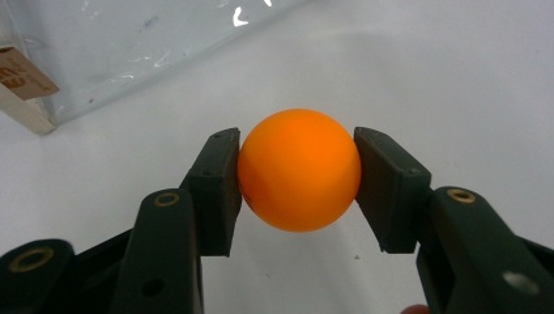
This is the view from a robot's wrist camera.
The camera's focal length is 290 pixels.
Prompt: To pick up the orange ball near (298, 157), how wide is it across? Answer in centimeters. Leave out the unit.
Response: 4.0

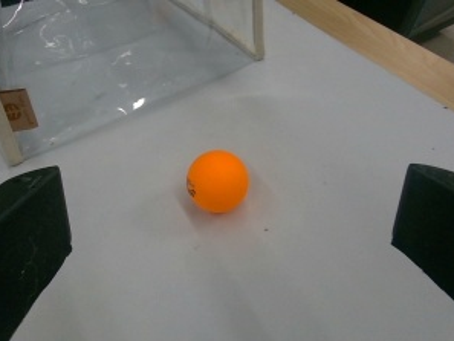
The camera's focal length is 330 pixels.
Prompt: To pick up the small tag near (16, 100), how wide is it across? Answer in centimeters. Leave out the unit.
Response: 1.8

